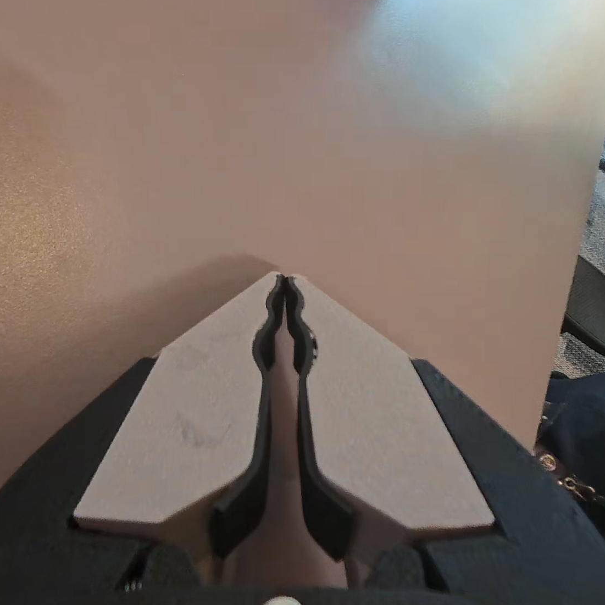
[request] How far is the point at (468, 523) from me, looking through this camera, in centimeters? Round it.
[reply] 6
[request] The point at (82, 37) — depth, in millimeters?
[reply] 154
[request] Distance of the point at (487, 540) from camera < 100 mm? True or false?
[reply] true
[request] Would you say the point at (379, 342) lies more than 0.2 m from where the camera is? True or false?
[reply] false
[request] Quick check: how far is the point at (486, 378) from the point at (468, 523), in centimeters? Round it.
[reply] 14
